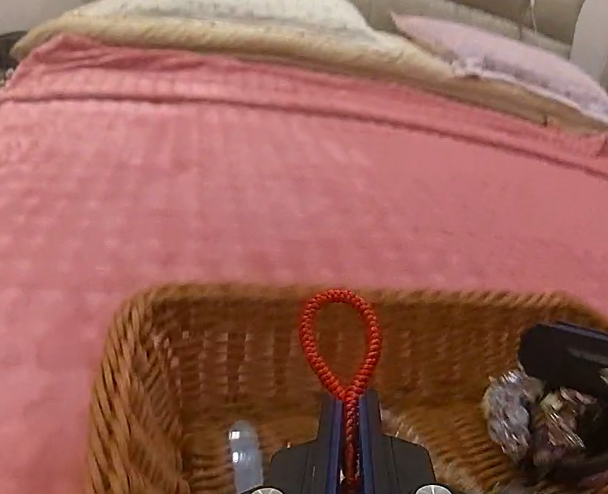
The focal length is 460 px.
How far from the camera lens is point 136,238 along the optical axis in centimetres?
35.4

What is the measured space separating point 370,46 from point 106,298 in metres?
0.916

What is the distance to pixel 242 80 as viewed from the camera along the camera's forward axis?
862 millimetres

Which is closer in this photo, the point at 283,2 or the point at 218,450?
the point at 218,450

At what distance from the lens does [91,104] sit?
2.240ft

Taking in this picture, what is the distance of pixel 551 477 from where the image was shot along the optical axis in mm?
174

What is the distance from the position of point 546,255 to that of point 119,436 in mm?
471

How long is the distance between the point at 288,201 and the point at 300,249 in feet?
0.315

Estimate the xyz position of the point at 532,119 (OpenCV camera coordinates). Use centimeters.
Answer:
(61.1, -36.4, 112.1)

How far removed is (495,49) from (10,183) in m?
1.167

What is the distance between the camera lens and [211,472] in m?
0.181

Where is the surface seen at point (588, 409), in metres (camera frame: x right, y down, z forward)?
(0.127, 0.071, 0.169)

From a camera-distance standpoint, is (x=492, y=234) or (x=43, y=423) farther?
(x=492, y=234)

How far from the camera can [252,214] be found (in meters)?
0.420

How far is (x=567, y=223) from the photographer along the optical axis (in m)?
0.578

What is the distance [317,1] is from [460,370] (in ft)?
3.378

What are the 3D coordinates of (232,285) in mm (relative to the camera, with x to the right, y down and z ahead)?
(-33, 18, 214)

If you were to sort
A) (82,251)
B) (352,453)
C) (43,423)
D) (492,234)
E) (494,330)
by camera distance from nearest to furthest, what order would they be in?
1. (352,453)
2. (43,423)
3. (494,330)
4. (82,251)
5. (492,234)

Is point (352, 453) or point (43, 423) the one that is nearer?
point (352, 453)

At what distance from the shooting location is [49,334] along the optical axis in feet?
0.803

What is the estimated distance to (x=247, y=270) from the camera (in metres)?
0.339

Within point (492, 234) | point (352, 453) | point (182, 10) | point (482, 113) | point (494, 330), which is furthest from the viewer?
point (482, 113)

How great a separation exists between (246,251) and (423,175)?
1.094 ft
